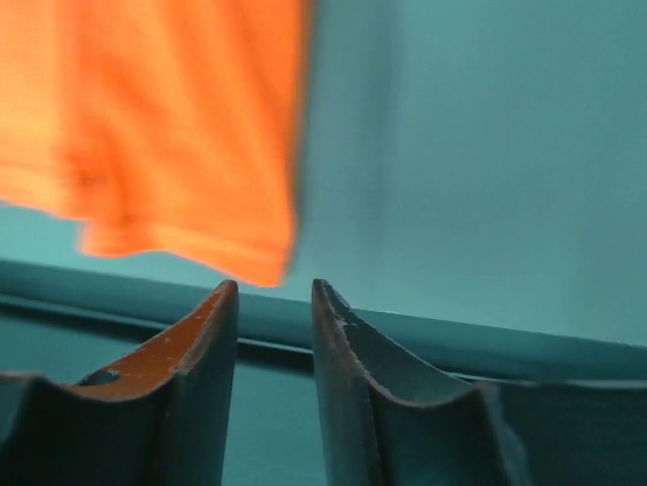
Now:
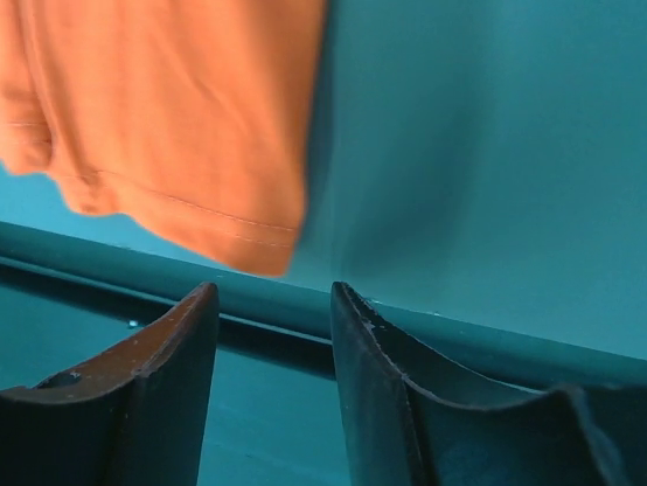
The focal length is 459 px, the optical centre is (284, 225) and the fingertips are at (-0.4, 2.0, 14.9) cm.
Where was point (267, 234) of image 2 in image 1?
[265, 253]
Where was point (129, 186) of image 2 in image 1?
[161, 222]
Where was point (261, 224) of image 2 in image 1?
[259, 246]
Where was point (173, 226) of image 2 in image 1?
[194, 250]
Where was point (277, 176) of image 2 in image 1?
[273, 209]
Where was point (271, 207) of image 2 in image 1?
[268, 232]
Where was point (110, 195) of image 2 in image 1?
[145, 231]
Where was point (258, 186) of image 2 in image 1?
[258, 217]
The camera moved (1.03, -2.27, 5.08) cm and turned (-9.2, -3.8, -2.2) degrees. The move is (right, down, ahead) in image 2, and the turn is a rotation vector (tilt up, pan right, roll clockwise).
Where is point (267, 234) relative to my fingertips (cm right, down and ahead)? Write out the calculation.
In image 1: (265, 253)
Lens distortion: small
With the camera's turn undone = (265, 253) rotated by (9.2, 3.8, 2.2) degrees = (296, 179)
Parallax in y = 179 - 234 = -55 px
Pixels from centre = 179 - 225 = -46 px
Depth = (focal length * move down - pixels from centre * move ahead) / parallax = (459 * (-2.27) - (-46) * 5.08) / (-55) = (-1041.93 - (-233.68)) / (-55) = -808.25 / (-55) = 14.7 cm
Right of the camera = (x - centre x) * depth / focal length = (267 - 284) * 14.7 / 459 = -0.5 cm
Down from the camera = (y - centre y) * depth / focal length = (234 - 225) * 14.7 / 459 = 0.3 cm
Offset = (right, down, depth) - fingertips = (-0.5, 0.3, 14.7) - (-0.4, 2.0, 14.9) = (-0.1, -1.7, -0.2) cm
If I closed now, would that point be between the fingertips? maybe
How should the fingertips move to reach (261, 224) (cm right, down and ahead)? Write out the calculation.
In image 1: (259, 246)
Lens distortion: small
With the camera's turn undone = (259, 246) rotated by (9.2, 3.8, 2.2) degrees = (290, 172)
Parallax in y = 172 - 224 = -52 px
Pixels from centre = 172 - 225 = -53 px
Depth = (focal length * move down - pixels from centre * move ahead) / parallax = (459 * (-2.27) - (-53) * 5.08) / (-52) = (-1041.93 - (-269.24)) / (-52) = -772.69 / (-52) = 14.9 cm
Right of the camera = (x - centre x) * depth / focal length = (261 - 284) * 14.9 / 459 = -0.7 cm
Down from the camera = (y - centre y) * depth / focal length = (224 - 225) * 14.9 / 459 = 0.0 cm
Offset = (right, down, depth) - fingertips = (-0.7, 0.0, 14.9) - (-0.4, 2.0, 14.9) = (-0.3, -2.0, 0.0) cm
If I closed now, would that point be between the fingertips? no
